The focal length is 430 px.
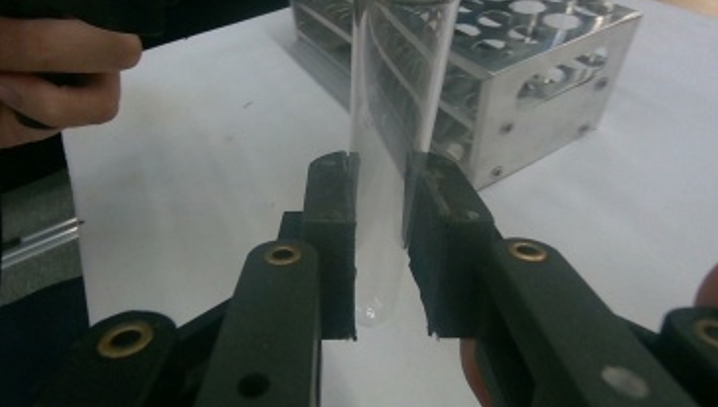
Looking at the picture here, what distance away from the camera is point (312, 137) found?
28.9cm

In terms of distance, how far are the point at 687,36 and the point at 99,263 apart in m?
0.45

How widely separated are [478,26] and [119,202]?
232 mm

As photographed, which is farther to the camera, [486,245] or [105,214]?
[105,214]

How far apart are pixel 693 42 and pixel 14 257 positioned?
1374mm

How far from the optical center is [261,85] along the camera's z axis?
33.9 centimetres

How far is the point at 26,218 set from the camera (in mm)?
1148

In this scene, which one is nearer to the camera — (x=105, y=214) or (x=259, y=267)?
(x=259, y=267)

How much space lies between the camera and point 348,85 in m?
0.33

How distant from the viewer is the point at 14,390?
0.732 ft

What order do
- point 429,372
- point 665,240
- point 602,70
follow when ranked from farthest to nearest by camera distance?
point 602,70, point 665,240, point 429,372

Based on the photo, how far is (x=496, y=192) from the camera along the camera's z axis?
0.24m

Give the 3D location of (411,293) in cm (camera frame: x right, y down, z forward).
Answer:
(2.4, 4.2, 20.2)

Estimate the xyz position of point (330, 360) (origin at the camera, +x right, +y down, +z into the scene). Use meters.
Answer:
(-0.012, 0.067, 0.183)

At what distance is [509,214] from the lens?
23.0cm

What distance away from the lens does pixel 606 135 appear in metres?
0.27

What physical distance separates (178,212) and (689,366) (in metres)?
0.25

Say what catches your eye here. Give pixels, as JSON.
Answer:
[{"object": "uncapped clear test tube", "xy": [391, 143]}]
